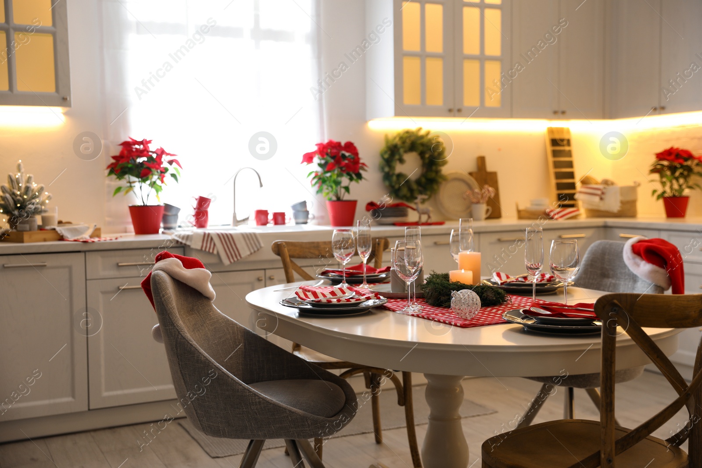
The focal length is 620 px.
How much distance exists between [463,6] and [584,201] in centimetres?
152

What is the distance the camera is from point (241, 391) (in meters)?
1.48

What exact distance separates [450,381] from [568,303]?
1.35ft

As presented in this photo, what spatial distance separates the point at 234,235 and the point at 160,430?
981 millimetres

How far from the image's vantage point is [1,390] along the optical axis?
8.90 ft

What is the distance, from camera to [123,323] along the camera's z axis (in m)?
2.91

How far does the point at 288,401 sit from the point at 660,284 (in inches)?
45.8

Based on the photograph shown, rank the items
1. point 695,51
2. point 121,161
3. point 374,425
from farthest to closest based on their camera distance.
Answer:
1. point 695,51
2. point 121,161
3. point 374,425

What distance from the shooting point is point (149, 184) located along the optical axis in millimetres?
3312

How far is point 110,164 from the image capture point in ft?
10.5

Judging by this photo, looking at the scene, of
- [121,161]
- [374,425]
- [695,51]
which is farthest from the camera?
[695,51]

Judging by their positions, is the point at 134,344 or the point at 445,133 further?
the point at 445,133

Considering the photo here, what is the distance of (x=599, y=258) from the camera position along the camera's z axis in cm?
240

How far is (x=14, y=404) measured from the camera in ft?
8.96

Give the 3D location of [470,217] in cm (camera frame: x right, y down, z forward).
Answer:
(81, -11, 418)

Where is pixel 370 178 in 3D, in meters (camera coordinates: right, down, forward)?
(0.13, -0.36, 4.03)

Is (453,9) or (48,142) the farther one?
(453,9)

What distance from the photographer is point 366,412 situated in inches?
121

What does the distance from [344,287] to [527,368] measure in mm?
716

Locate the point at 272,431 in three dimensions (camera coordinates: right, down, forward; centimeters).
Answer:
(-19, 48, 150)

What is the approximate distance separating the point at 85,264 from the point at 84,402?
25.1 inches

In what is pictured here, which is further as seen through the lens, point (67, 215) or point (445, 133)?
point (445, 133)

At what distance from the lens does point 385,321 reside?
1557 mm
